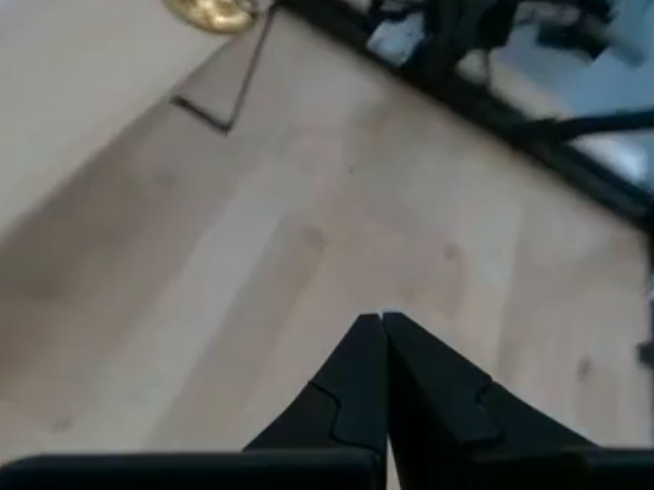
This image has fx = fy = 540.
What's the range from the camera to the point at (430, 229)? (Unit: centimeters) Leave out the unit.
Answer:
56.2
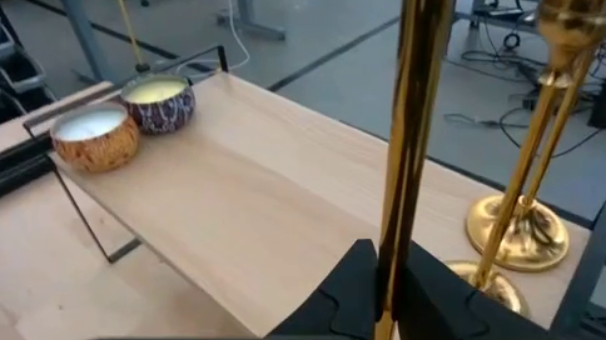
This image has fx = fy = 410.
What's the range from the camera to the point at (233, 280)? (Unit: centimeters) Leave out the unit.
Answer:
25.8
